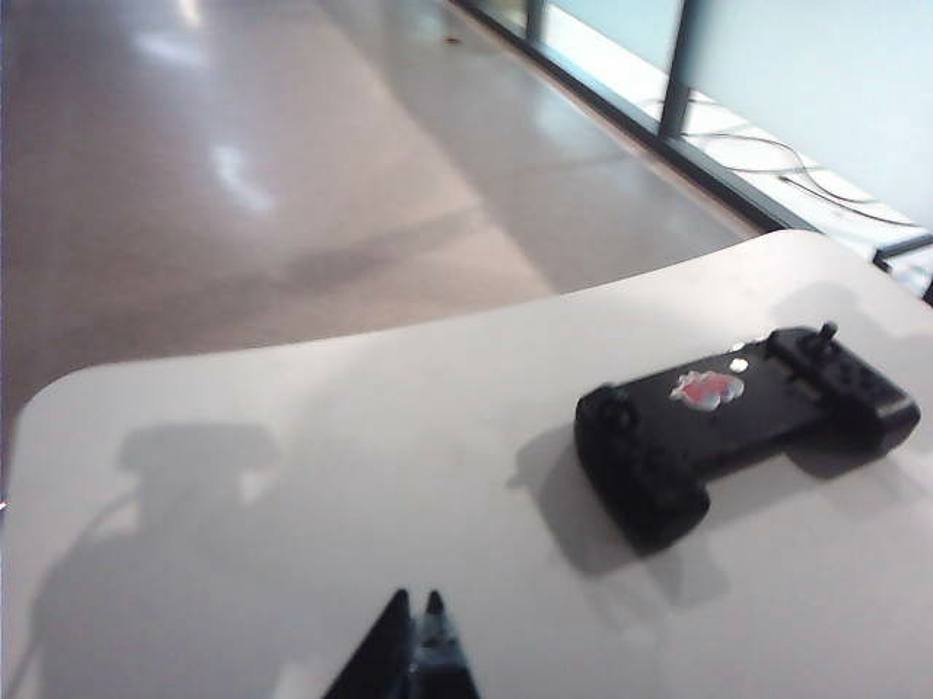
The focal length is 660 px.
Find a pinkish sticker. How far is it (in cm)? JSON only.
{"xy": [704, 392], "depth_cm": 46.2}
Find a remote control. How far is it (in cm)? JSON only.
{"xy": [652, 436], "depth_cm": 42.4}
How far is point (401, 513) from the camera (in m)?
0.422
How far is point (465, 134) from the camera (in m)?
2.597
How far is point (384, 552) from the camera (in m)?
0.400
